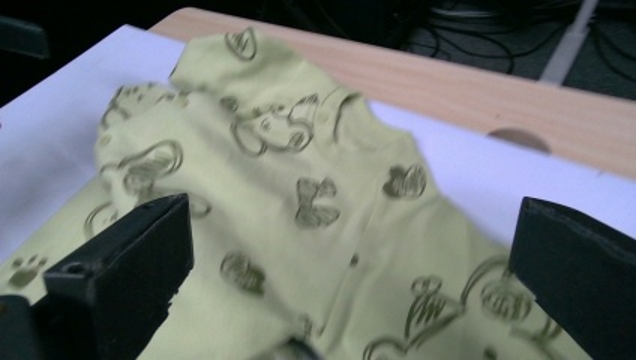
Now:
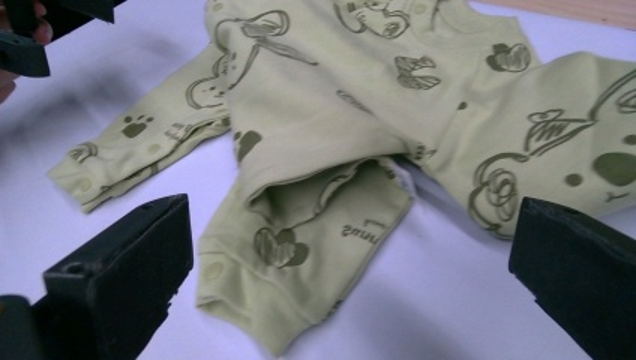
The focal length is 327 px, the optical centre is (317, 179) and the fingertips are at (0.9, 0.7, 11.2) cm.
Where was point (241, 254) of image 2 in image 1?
out of view
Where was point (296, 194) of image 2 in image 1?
out of view
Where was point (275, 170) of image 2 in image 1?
out of view
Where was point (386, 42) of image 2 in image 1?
[288, 161]
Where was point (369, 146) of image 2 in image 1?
[247, 347]
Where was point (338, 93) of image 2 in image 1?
[222, 268]
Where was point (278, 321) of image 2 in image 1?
out of view
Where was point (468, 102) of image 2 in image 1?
[360, 254]
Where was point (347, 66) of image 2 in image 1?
[243, 205]
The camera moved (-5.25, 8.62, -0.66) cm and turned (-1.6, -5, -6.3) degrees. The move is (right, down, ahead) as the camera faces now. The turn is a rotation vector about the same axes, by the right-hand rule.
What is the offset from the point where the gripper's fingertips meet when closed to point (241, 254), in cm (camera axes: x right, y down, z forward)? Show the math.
In image 1: out of view, so can't triangulate
Depth by eye ~ 16.5 cm
Right of the camera = (x - centre x) * depth / focal length = (241 - 317) * 16.5 / 327 = -3.8 cm
Down from the camera = (y - centre y) * depth / focal length = (254 - 179) * 16.5 / 327 = 3.8 cm
Offset = (right, down, depth) - fingertips = (-3.8, 3.8, 16.5) - (0.9, 0.7, 11.2) = (-4.7, 3.1, 5.3) cm
If I closed now, would that point be between the fingertips? no
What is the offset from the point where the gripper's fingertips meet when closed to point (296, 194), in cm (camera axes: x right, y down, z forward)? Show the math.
In image 1: out of view, so can't triangulate
Depth by eye ~ 17.8 cm
Right of the camera = (x - centre x) * depth / focal length = (296 - 317) * 17.8 / 327 = -1.1 cm
Down from the camera = (y - centre y) * depth / focal length = (194 - 179) * 17.8 / 327 = 0.8 cm
Offset = (right, down, depth) - fingertips = (-1.1, 0.8, 17.8) - (0.9, 0.7, 11.2) = (-2.0, 0.1, 6.6) cm
If I closed now, would that point be between the fingertips? no
